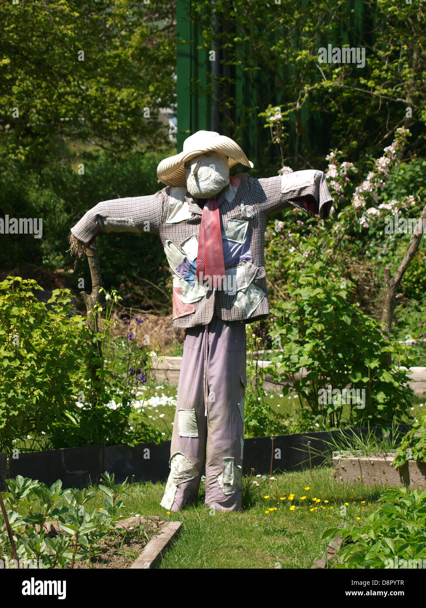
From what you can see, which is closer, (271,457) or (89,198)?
(271,457)

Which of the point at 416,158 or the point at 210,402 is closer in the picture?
the point at 210,402

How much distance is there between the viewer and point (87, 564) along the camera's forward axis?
269 centimetres

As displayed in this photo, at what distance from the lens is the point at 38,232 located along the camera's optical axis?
994 cm

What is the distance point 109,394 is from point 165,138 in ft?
43.4

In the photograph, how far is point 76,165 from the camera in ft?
56.4

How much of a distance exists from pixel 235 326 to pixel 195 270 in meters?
0.38

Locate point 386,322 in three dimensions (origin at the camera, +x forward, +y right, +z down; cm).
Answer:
(518, 139, 15)

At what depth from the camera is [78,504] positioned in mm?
2670

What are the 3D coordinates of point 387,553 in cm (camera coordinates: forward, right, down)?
(239, 64, 92)

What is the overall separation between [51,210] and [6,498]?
8.32 m

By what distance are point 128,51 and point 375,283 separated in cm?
911

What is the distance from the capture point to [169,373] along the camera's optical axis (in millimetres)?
6926

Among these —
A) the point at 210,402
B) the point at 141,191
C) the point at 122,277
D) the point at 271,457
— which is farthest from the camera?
the point at 141,191

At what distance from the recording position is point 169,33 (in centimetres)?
1667

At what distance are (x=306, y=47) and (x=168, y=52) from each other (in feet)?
21.2

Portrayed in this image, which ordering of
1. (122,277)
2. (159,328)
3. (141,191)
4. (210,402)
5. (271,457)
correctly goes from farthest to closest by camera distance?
(141,191)
(122,277)
(159,328)
(271,457)
(210,402)

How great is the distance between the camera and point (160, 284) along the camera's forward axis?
31.3ft

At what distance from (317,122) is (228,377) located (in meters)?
6.91

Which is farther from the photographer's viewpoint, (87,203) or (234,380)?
(87,203)

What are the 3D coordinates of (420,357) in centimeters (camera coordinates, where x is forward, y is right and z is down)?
(657, 212, 54)

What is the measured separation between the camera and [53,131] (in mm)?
11602

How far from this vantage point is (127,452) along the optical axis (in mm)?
4082
